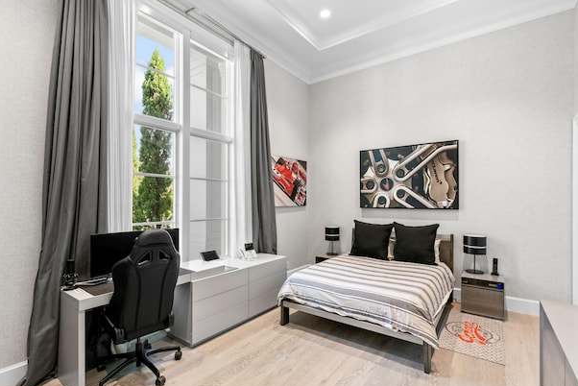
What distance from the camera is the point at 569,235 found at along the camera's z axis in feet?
10.7

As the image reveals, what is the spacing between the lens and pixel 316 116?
5.27m

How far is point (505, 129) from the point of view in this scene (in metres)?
3.66

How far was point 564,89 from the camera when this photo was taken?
3.34 meters

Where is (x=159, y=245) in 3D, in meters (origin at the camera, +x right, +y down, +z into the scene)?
(-0.95, 0.39, 2.19)

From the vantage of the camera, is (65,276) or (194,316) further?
(194,316)

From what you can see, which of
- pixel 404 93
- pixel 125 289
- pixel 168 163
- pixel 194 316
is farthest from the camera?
pixel 404 93

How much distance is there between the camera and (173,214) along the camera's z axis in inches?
129

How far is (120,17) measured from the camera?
8.72 ft

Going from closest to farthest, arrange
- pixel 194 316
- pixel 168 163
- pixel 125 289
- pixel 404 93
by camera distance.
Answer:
pixel 125 289, pixel 194 316, pixel 168 163, pixel 404 93

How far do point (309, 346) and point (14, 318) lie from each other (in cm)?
231

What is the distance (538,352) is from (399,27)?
12.8 ft

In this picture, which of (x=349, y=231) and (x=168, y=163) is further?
(x=349, y=231)

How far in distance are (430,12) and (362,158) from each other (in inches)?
80.3

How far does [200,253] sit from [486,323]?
128 inches

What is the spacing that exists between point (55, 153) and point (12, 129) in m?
0.29

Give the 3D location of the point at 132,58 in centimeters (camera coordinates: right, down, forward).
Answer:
(-143, -123, 275)

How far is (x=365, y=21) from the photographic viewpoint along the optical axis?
4.04m

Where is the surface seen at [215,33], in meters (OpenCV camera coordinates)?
(-0.89, -1.93, 3.65)

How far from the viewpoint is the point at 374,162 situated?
459 cm

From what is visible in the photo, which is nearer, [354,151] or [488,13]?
[488,13]

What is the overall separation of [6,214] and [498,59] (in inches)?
204

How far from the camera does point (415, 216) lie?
14.0 feet
